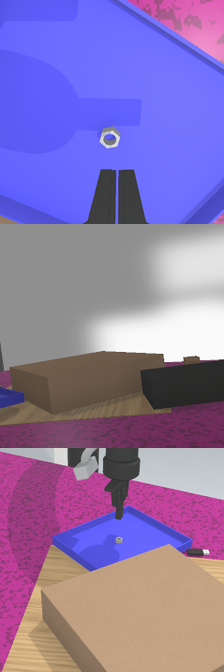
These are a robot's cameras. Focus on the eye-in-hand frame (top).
- lens-to-nut at pixel x=110, y=142 distance (cm): 13.9
- the nut at pixel x=110, y=142–the tray at pixel x=95, y=83 distance (cm): 4.3
- range to the tray at pixel x=95, y=83 (cm): 12.7
- the surface at x=30, y=8 observed depth (cm): 11.2
- the surface at x=143, y=146 observed depth (cm): 14.2
- estimated depth of the surface at x=124, y=146 (cm): 14.3
- sensor-to-surface at x=64, y=141 distance (cm): 14.4
